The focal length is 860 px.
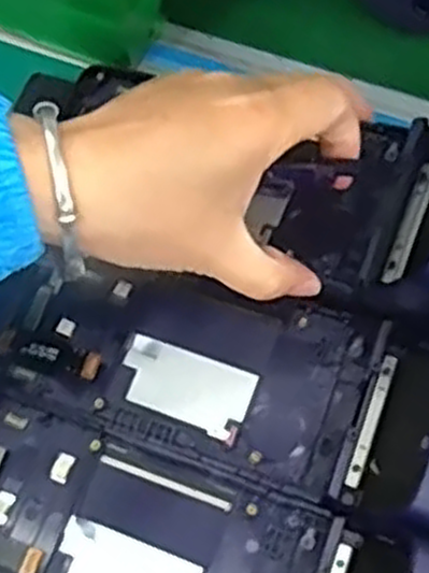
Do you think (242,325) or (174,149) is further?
(242,325)

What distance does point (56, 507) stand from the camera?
1.129 feet

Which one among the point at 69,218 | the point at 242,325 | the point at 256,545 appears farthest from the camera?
the point at 242,325

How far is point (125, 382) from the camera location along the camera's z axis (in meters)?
0.365

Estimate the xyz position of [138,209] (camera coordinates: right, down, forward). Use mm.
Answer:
(-27, -27, 300)

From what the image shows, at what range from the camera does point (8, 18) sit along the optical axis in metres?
0.437

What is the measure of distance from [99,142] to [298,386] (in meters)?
0.133

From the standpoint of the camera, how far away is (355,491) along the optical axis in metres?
0.349

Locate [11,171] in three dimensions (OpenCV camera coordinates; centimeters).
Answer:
(-6.7, -3.8, 28.3)

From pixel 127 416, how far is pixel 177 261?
3.10 inches

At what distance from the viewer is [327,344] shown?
36.6cm

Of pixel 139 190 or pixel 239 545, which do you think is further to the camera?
pixel 239 545

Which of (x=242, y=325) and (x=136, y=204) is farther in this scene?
(x=242, y=325)

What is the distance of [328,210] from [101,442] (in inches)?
5.36

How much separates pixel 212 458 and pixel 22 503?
80 millimetres

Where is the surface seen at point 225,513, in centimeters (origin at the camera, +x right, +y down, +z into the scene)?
(0.4, 9.1, 34.3)

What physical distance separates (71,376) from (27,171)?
10.6 centimetres

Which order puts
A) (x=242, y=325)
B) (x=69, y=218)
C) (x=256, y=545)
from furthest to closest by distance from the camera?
(x=242, y=325) → (x=256, y=545) → (x=69, y=218)

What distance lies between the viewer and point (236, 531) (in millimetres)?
340

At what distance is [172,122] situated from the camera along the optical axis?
0.303 m

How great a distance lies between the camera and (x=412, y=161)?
14.13 inches

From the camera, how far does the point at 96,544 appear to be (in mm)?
341

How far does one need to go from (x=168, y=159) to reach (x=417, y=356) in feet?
0.467
